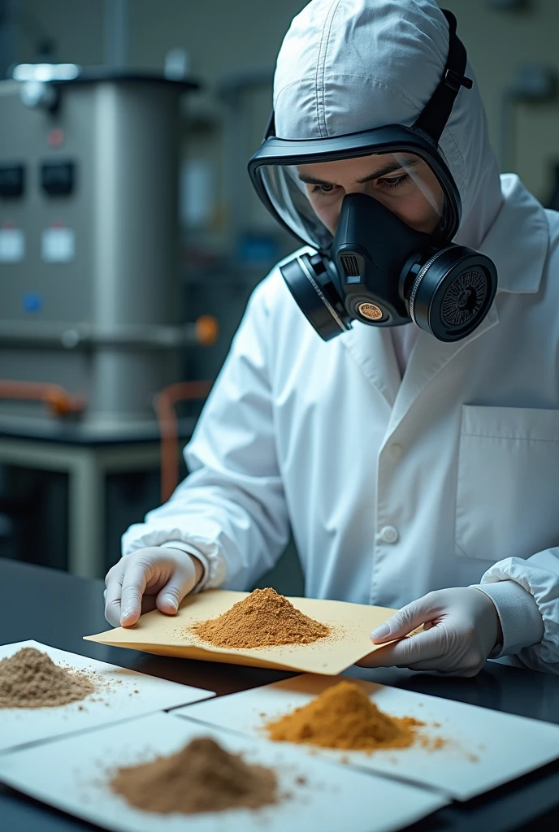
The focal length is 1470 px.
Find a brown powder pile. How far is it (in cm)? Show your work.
Pixel: (196, 782)
Edges: (110, 782), (275, 781)
Size in the image = √((275 − 110)² + (782 − 781)²) = 165 px
Real size ≈ 12.2 cm
Depth = focal length × real size ÷ size in the image = 1470 × 12.2 ÷ 165 = 108.7 cm
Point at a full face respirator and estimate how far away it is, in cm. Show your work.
Pixel: (374, 228)
Edges: (348, 136), (441, 340)
Size in the image = √((441 − 348)² + (340 − 136)²) = 224 px
Real size ≈ 23.3 cm
Depth = focal length × real size ÷ size in the image = 1470 × 23.3 ÷ 224 = 152.9 cm
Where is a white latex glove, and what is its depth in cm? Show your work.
Pixel: (441, 633)
Edges: (359, 663), (497, 618)
Size in the image = √((497 − 359)² + (663 − 618)²) = 145 px
Real size ≈ 13.4 cm
Depth = focal length × real size ÷ size in the image = 1470 × 13.4 ÷ 145 = 135.8 cm
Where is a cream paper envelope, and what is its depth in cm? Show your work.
Pixel: (286, 656)
Edges: (84, 636), (386, 619)
Size in the image = √((386 − 84)² + (636 − 619)²) = 302 px
Real size ≈ 28.7 cm
Depth = focal length × real size ÷ size in the image = 1470 × 28.7 ÷ 302 = 139.7 cm
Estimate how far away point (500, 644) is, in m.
1.419
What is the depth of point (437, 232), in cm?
155.9
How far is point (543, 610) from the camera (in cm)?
143.0
